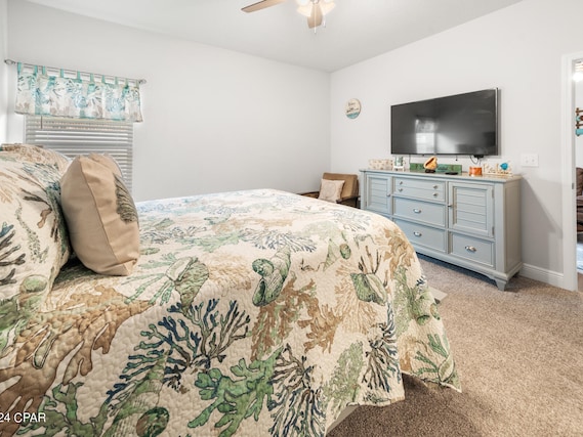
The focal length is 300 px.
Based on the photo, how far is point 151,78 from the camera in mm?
3475

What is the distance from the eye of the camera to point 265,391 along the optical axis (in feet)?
3.02

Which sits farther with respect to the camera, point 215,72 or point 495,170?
point 215,72

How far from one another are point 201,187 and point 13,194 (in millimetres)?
3247

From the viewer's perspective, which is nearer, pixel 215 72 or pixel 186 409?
pixel 186 409

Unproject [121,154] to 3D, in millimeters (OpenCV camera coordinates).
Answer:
(-1874, -714, 3363)

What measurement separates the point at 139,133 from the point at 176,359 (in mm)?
3311

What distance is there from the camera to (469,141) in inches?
124

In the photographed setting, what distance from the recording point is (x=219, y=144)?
4031 mm

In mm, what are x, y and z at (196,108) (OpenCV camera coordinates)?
(-1196, -1384, 3807)

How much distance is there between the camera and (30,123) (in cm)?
294

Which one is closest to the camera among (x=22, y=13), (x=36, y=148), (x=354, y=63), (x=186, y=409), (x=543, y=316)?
(x=186, y=409)

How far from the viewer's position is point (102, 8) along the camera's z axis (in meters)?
2.93

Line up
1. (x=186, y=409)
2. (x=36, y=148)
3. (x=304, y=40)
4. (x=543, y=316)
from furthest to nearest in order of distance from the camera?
(x=304, y=40), (x=543, y=316), (x=36, y=148), (x=186, y=409)

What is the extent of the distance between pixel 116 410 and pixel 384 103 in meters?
4.39

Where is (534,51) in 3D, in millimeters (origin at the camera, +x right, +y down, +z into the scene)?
(2237, -1537, 2667)

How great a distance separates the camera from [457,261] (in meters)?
2.96

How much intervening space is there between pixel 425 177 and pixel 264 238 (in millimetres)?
2546

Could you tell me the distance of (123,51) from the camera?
3.32 m

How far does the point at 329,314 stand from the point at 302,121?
4145mm

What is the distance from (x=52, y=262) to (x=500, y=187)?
3.05 m

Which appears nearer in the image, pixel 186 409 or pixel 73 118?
pixel 186 409

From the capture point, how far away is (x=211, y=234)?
1.32m
